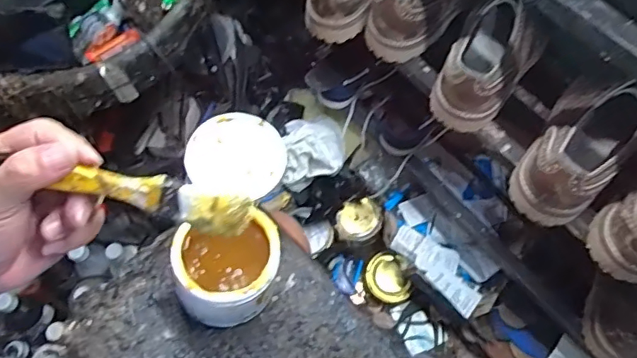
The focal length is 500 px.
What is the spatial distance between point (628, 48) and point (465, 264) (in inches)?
23.17

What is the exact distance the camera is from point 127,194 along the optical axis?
31.8 centimetres

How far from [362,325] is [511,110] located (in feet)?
1.631

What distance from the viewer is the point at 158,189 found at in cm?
32.0

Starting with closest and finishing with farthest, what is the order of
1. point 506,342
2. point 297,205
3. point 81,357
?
point 81,357, point 506,342, point 297,205

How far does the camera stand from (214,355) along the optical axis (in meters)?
0.520

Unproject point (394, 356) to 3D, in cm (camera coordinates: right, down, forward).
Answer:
(8.2, 19.2, 54.3)

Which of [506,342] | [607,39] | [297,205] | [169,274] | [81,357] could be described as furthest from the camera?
[297,205]

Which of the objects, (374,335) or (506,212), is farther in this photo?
(506,212)

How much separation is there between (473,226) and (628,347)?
10.44 inches

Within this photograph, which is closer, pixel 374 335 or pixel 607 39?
pixel 607 39

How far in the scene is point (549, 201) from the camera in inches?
21.62

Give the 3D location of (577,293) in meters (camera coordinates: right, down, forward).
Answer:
(0.440, 0.194, 0.855)

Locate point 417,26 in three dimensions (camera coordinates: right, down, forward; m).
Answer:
(0.127, -0.195, 0.644)

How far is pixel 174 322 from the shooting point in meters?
0.537

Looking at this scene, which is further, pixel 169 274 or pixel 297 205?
pixel 297 205

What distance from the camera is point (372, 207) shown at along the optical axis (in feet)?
3.390

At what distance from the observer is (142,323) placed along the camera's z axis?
1.739ft

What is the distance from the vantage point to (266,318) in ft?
1.790

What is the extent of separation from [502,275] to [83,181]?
2.526 ft

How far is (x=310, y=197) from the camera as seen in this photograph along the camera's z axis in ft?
3.302

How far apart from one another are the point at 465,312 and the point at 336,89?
46.5 cm

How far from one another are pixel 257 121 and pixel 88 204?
0.916 feet
